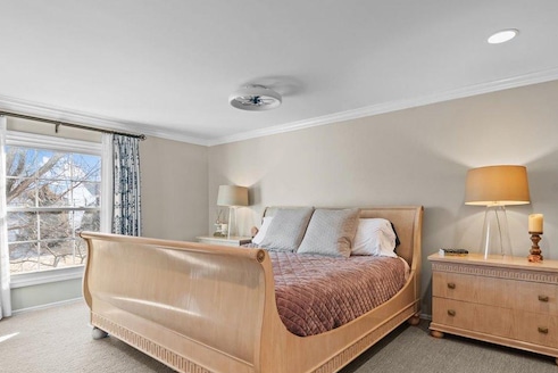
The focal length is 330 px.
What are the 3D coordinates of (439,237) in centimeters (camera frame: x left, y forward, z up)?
(-161, 325, -51)

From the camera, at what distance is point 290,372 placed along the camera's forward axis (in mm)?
1642

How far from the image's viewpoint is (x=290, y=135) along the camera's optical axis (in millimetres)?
4558

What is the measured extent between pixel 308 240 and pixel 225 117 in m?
1.98

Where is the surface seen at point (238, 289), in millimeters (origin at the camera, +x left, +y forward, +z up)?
(208, 1640, -525)

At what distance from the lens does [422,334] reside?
2.86 metres

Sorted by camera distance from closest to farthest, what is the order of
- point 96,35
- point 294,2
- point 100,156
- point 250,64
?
point 294,2 → point 96,35 → point 250,64 → point 100,156

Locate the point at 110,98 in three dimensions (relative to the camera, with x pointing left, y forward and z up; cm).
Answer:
(176, 353, 91)

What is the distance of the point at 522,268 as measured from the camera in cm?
240

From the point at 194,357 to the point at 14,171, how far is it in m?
3.34

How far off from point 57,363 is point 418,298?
10.4 feet

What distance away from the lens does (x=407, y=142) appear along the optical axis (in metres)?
3.53

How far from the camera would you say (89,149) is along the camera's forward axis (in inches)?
169

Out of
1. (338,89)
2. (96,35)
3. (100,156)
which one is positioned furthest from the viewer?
(100,156)

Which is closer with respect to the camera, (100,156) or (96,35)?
(96,35)

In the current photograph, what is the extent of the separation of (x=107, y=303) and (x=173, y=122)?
8.49ft

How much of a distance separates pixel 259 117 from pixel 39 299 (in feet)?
11.0

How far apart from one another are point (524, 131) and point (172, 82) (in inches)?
125

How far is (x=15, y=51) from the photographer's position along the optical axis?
2476mm

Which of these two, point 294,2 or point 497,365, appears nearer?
point 294,2

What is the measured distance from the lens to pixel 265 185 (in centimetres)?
482

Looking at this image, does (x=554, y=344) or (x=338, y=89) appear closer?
(x=554, y=344)

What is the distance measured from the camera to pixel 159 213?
4955 millimetres
